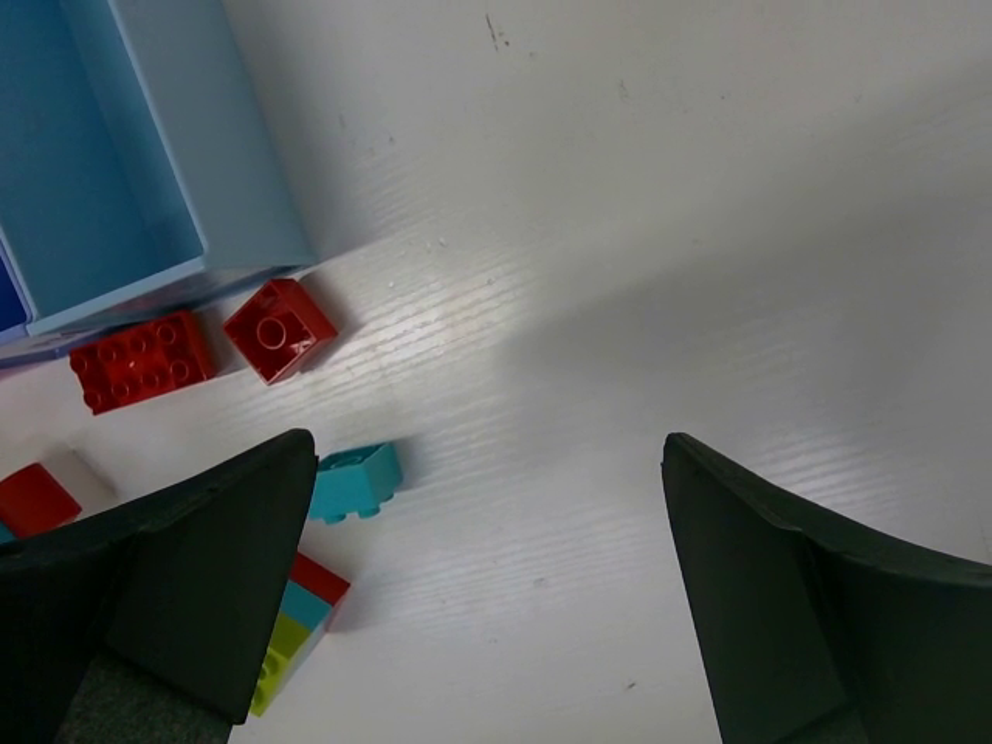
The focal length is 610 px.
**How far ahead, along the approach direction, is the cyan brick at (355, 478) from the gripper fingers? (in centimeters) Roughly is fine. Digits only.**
4

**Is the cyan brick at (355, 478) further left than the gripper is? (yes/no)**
Yes

